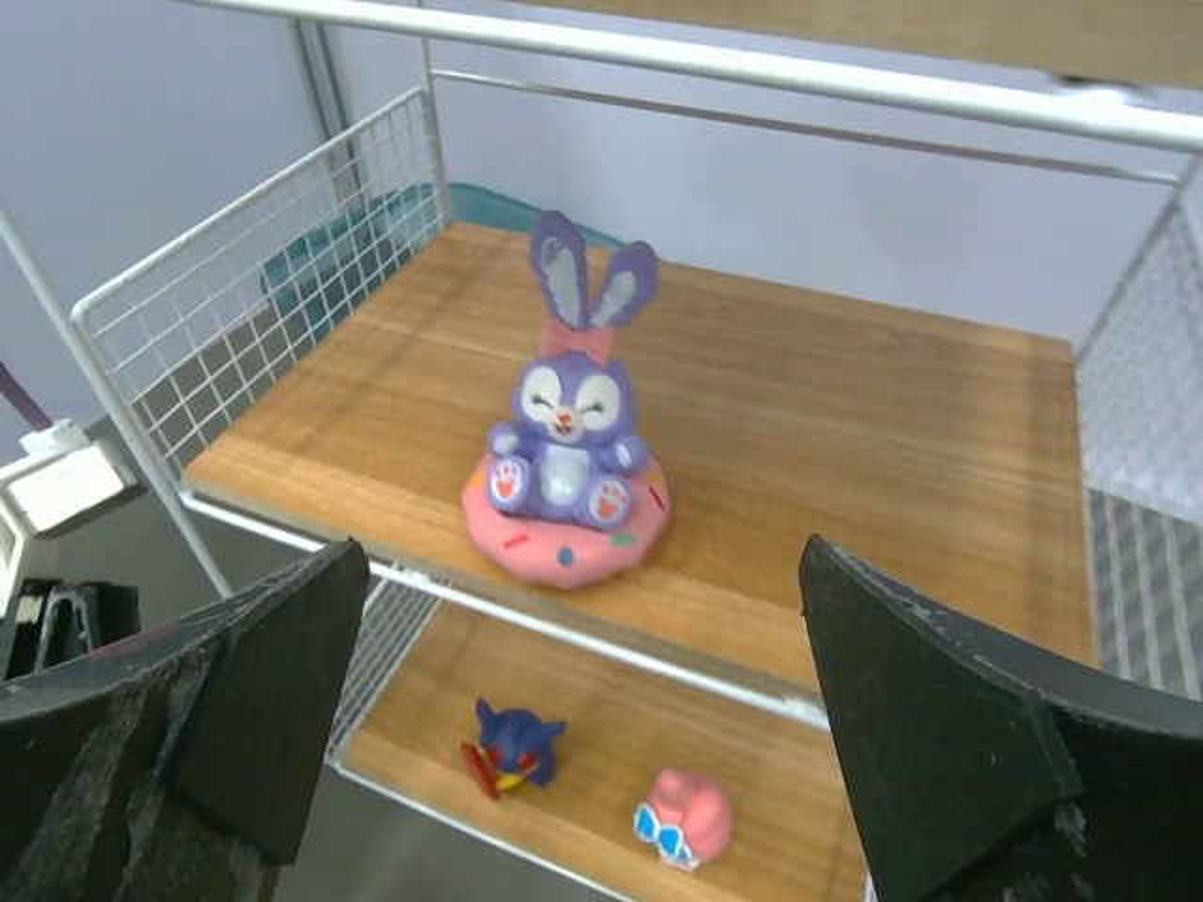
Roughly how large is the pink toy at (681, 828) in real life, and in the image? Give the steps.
True size: about 4.3 cm
Opposite edges: (662, 857), (712, 782)
Size in the image = sqrt((712 - 662)^2 + (857 - 782)^2) = 90 px
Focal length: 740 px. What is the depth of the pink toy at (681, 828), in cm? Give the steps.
Depth = focal length * true size / size in the image = 740 * 4.3 / 90 = 35.4 cm
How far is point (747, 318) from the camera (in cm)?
31.6
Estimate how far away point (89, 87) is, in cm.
58.9
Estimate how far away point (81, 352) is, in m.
0.212
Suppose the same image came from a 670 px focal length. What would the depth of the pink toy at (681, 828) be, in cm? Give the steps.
Depth = focal length * true size / size in the image = 670 * 4.3 / 90 = 32.0 cm
